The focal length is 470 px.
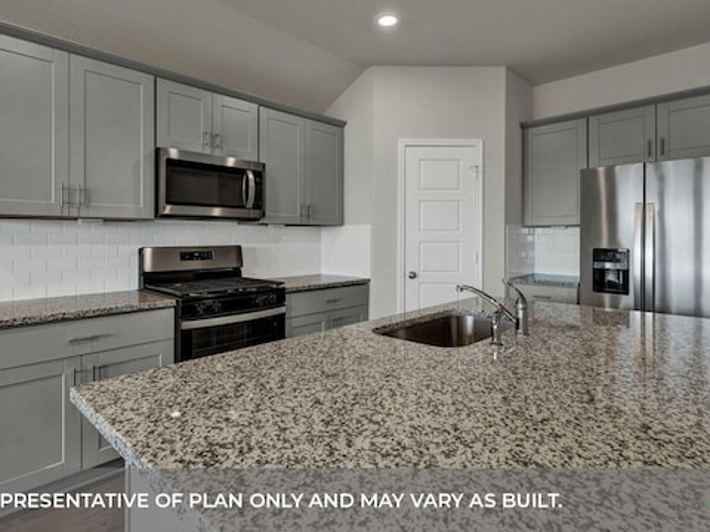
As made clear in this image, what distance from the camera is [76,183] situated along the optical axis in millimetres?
2467

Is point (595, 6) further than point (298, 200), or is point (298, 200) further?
point (298, 200)

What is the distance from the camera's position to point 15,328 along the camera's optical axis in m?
2.05

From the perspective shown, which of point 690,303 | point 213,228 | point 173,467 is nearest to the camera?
point 173,467

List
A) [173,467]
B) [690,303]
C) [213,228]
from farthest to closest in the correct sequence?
1. [213,228]
2. [690,303]
3. [173,467]

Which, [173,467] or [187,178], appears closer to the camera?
[173,467]

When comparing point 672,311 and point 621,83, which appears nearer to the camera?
point 672,311

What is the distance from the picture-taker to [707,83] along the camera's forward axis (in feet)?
11.3

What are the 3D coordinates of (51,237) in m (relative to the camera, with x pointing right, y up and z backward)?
(-1.73, 0.16, -2.67)

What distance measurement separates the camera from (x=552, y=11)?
9.78 feet

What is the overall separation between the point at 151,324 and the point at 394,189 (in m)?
2.17

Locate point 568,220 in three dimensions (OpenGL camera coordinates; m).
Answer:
(1.75, 0.37, -3.87)

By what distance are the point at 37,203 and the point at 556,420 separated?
2.52 metres

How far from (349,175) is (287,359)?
2924mm

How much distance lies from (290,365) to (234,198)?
215 centimetres

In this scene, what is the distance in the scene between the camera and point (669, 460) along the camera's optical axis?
0.74 meters

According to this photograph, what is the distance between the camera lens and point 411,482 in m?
0.67

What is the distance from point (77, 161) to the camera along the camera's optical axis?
8.11 ft

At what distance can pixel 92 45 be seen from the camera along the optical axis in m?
2.73

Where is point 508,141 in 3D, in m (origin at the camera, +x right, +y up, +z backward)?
(1.25, 1.02, -3.86)

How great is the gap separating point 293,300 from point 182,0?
1.95 meters

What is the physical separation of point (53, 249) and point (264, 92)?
1.90 metres

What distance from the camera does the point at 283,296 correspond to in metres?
3.15
